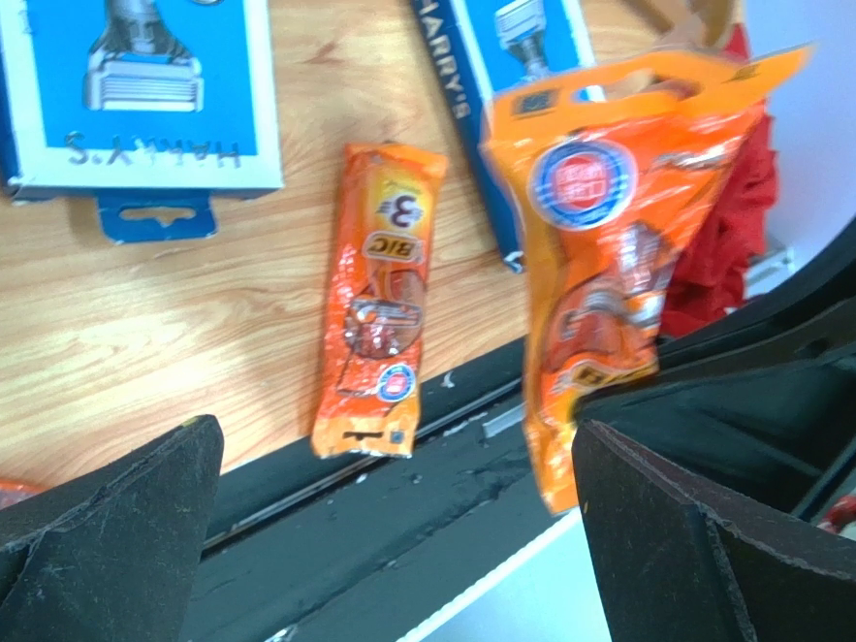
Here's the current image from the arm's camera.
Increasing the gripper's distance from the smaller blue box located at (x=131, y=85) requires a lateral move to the right.
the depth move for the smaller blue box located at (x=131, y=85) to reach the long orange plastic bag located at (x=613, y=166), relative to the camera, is closer
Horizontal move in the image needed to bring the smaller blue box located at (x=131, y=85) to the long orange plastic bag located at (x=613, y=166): right.
